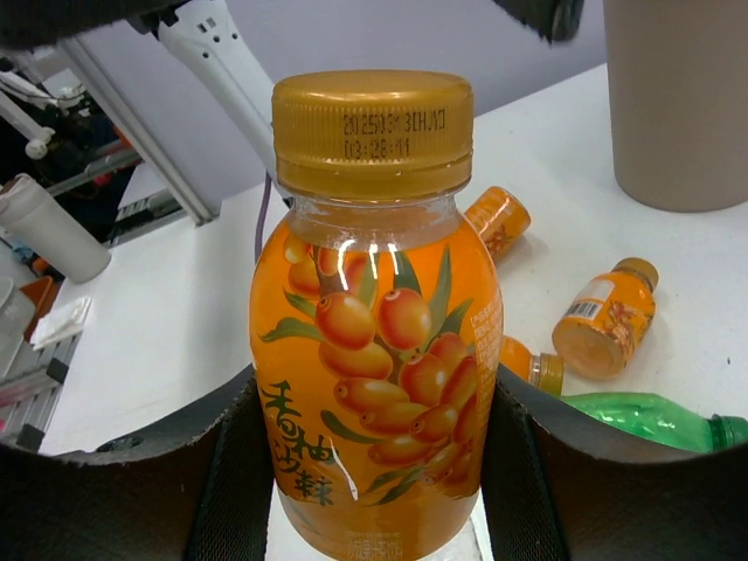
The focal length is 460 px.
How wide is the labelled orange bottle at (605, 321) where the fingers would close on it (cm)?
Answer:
6.0 cm.
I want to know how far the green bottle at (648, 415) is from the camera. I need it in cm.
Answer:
32.3 cm.
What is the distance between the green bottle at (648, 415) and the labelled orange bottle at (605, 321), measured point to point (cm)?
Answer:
7.6 cm.
